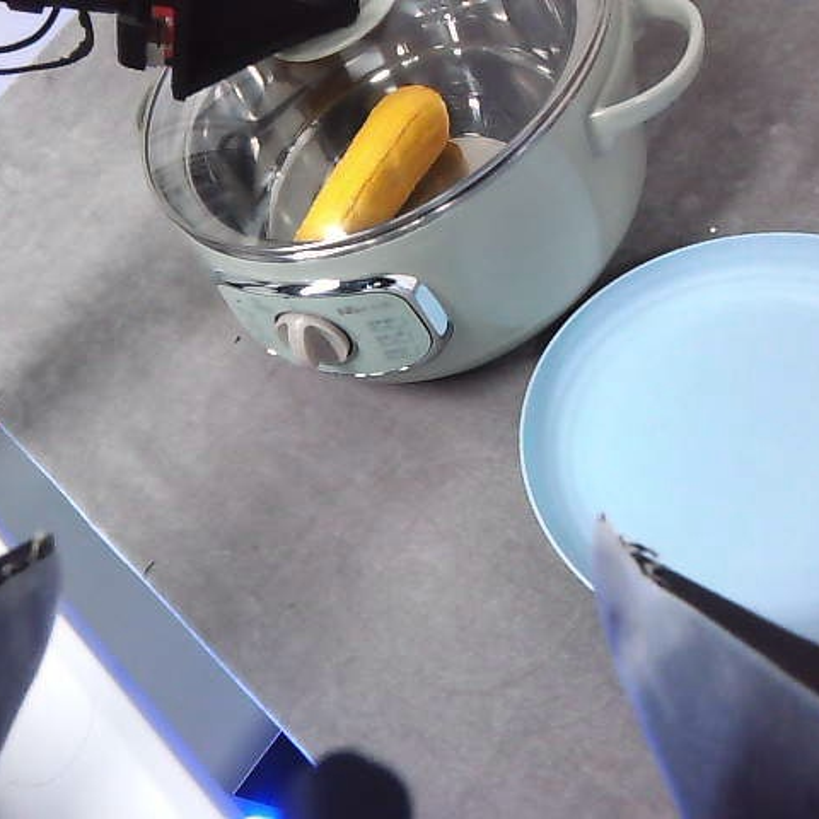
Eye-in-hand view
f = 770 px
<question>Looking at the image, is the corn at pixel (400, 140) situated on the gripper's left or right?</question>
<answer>right</answer>
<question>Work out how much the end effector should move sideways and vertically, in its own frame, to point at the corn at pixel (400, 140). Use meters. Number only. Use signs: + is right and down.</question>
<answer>[0.037, -0.056]</answer>
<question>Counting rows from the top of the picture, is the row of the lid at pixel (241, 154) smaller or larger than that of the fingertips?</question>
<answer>smaller</answer>
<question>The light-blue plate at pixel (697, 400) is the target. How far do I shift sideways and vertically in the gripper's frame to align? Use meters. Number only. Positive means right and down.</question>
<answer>[0.174, 0.058]</answer>
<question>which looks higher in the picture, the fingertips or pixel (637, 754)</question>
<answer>the fingertips</answer>
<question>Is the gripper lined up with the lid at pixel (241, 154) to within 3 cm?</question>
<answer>no</answer>
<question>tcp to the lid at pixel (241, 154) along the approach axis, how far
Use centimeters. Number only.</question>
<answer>35.2</answer>
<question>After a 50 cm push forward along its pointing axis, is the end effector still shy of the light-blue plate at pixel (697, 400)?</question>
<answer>no</answer>
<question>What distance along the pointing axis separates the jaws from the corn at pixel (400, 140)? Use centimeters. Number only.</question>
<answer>31.9</answer>
